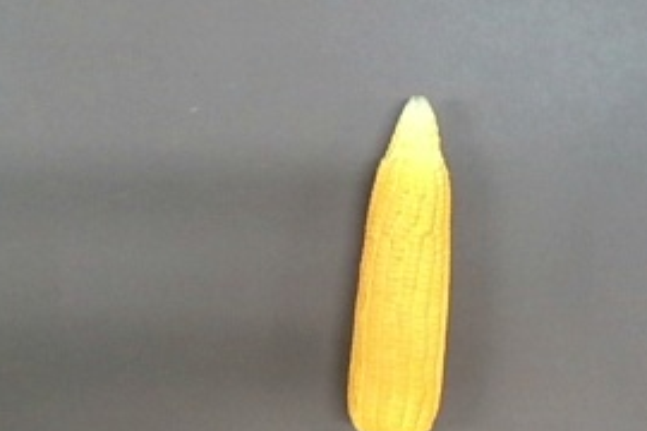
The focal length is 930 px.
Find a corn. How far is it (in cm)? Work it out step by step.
Location: (406, 250)
Endpoints: (358, 288), (446, 295)
Size in pixels = sqrt((446 - 358)^2 + (295 - 288)^2) = 88 px
Actual size: about 4.6 cm
Distance from the camera = focal length * actual size / size in pixels = 930 * 4.6 / 88 = 48.6 cm
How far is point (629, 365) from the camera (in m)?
0.521
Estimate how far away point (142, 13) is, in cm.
48.9
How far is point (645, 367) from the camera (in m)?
0.521
